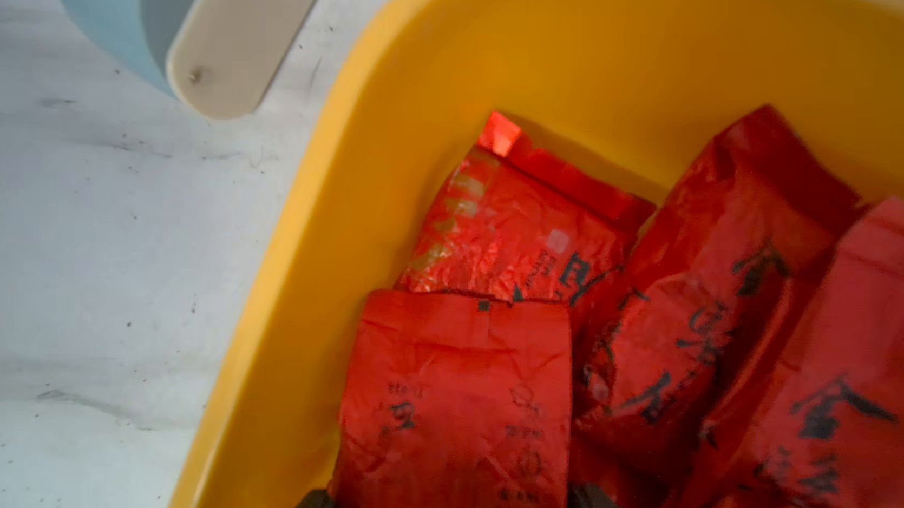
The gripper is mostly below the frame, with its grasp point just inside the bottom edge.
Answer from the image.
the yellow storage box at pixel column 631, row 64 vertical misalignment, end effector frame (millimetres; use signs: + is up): 96
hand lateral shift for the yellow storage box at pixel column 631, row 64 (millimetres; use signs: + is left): -42
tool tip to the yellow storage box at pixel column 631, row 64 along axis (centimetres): 3.7
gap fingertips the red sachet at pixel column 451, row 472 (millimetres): 18
